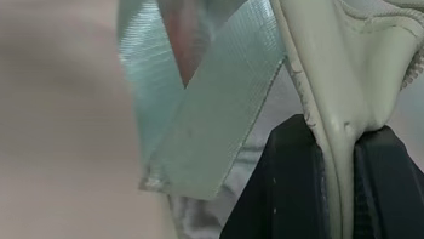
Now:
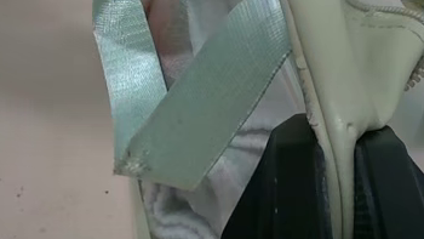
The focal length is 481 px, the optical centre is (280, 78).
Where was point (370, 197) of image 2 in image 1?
on the gripper
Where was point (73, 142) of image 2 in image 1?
[50, 208]
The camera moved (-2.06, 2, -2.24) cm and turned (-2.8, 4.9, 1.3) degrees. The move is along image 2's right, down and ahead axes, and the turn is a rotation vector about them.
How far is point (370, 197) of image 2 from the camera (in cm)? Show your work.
Same point in image 1: it moves with the camera, so can't triangulate
Depth by eye ≈ 6.8 cm
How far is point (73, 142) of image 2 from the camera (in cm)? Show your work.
Same point in image 1: (50, 208)
Lens distortion: small
With the camera's turn undone = (50, 208) rotated by (2.8, -4.9, -1.3) degrees = (3, 194)
Disparity in x = 3 − 73 = -70 px
Pixels from centre = 3 − 280 = -277 px
Depth = (focal length × move right − pixels from centre × move ahead) / disparity = (481 × (-2.06) − (-277) × (-2.24)) / (-70) = (-990.86 − 620.48) / (-70) = -1611.34 / (-70) = 23.0 cm
